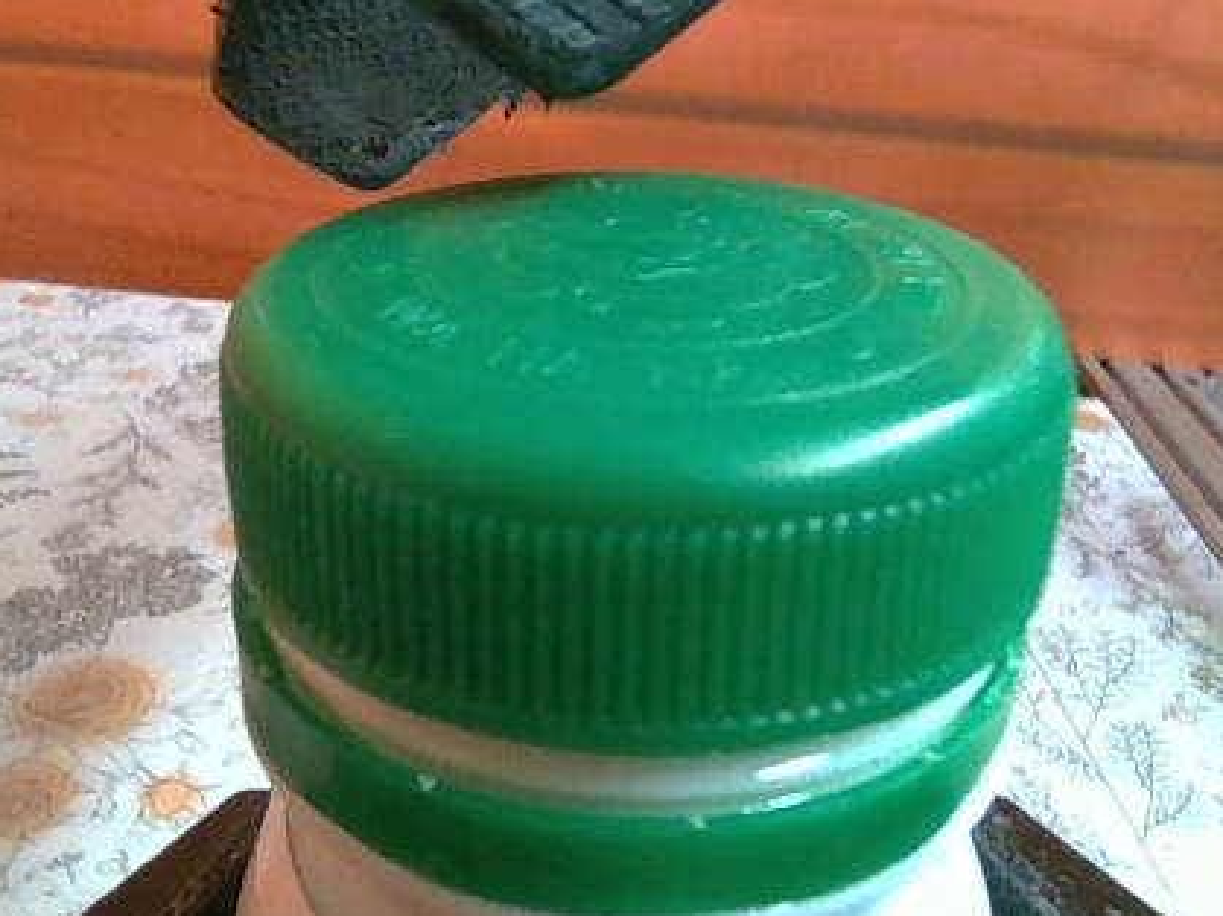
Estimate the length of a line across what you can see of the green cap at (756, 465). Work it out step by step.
Actual size ≈ 4.3 cm
Opposite edges: (226, 465), (1061, 465)
Size in the image = 1061 - 226 = 835 px
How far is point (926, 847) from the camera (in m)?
0.063
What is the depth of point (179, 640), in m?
0.361
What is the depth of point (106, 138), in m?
0.676
